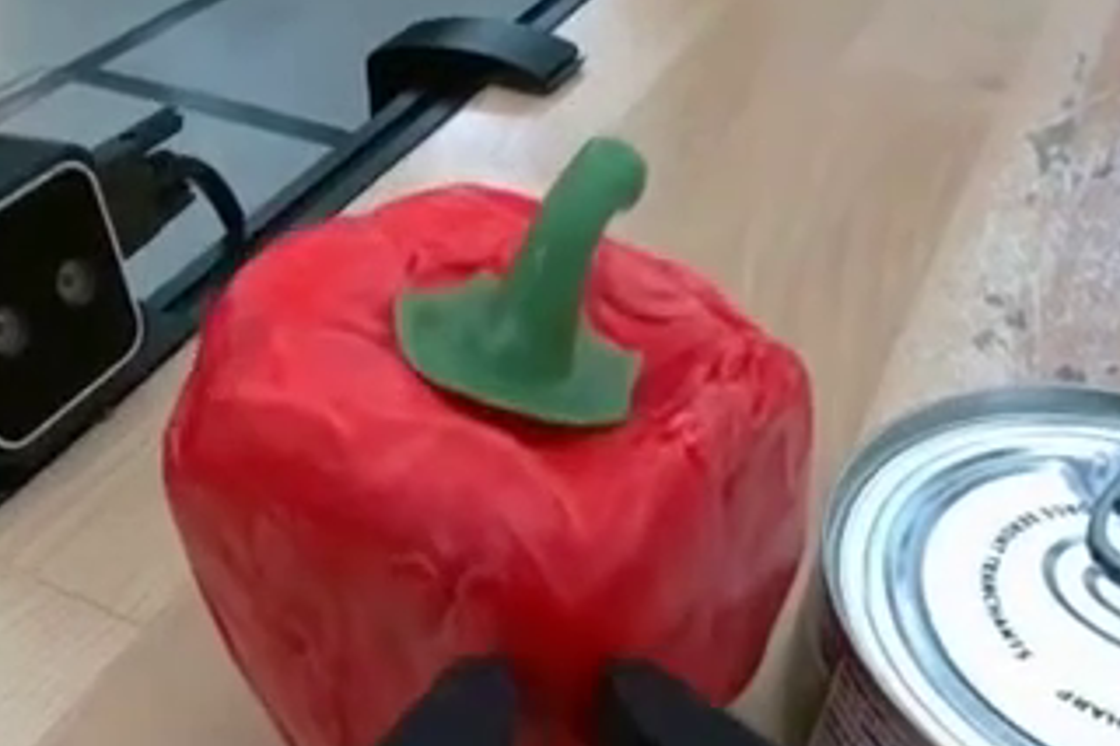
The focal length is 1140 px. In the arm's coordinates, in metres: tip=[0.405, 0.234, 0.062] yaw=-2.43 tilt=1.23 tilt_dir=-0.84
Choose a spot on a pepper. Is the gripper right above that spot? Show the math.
Pepper: at (397, 499)
Where the gripper would land: (544, 697)
Offset right in the picture ≈ -0.014 m
Offset up in the picture ≈ 0.004 m
Picture right, in the arm's axes = (cos(yaw), sin(yaw)) = (cos(-2.43), sin(-2.43)) = (-0.757, -0.653)
Picture up, in the arm's axes = (-sin(yaw), cos(yaw)) = (0.653, -0.757)
Move = offset right × picture right + offset up × picture up = -0.014 × (-0.757, -0.653) + 0.004 × (0.653, -0.757) = (0.013, 0.006) m
Goal = tip + move = (0.405, 0.234) + (0.013, 0.006) = (0.418, 0.240) m
Length of the move = √(0.013² + 0.006²) = 0.014 m
Lined up (within 0.02 m)? 0.014 < 0.02, so yes
